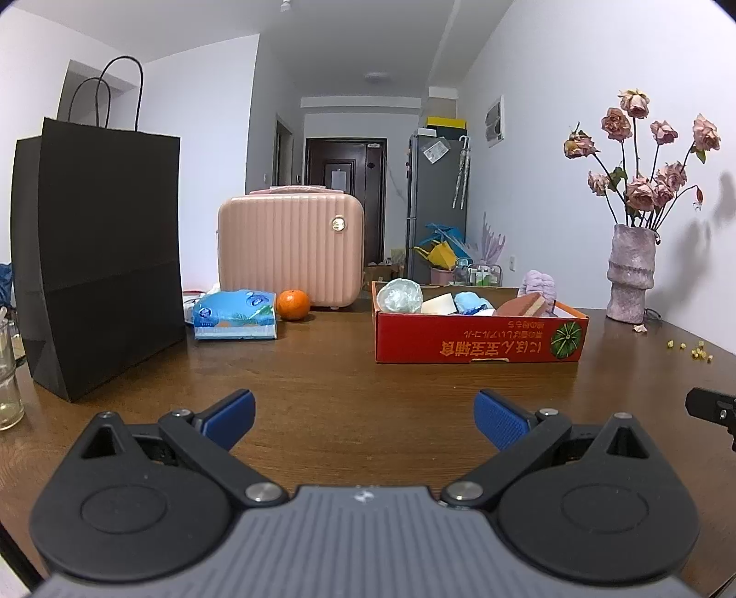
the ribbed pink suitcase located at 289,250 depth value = 0.7m.
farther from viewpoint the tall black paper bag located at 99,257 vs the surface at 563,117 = The surface at 563,117.
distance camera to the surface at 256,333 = 0.5m.
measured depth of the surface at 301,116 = 4.3m.
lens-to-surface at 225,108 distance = 2.4m.
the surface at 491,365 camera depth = 0.4m.
